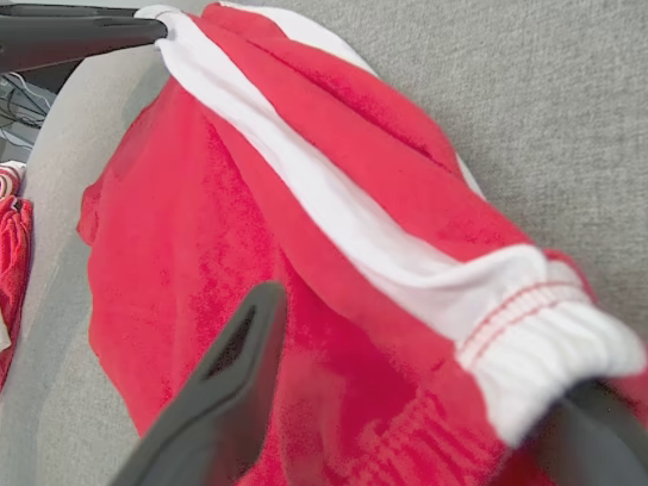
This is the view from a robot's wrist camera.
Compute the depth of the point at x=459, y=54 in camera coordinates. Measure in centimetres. 17.8
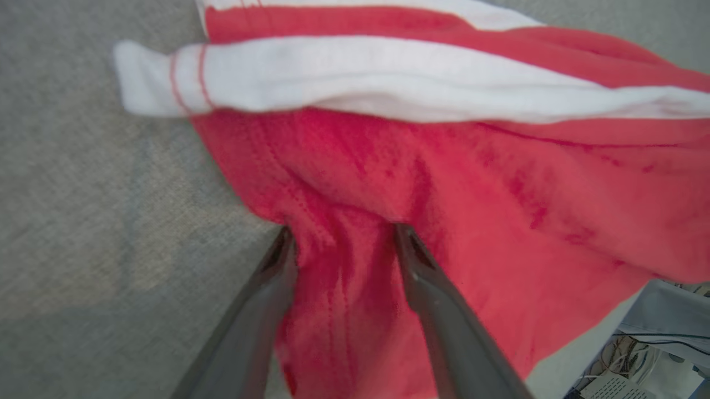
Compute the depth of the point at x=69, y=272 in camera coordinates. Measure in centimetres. 7.3
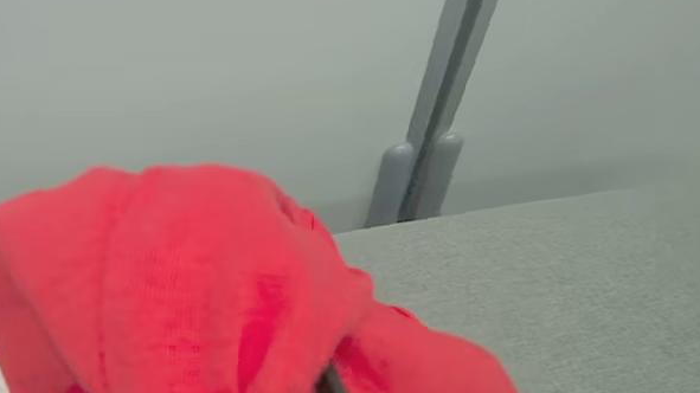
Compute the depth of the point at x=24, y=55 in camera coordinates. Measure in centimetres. 46.1
